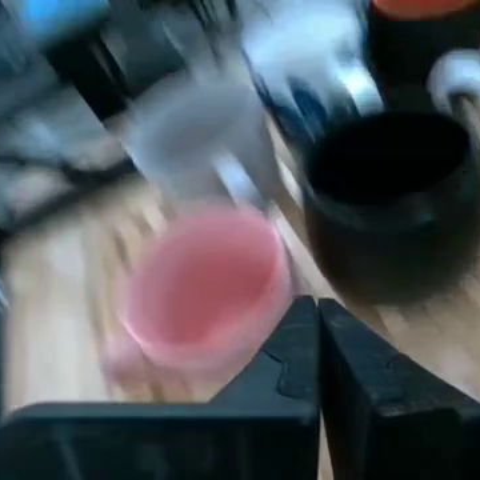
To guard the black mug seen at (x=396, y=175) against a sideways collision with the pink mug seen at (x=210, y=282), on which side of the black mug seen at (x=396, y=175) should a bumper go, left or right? left
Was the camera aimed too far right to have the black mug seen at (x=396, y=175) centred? no
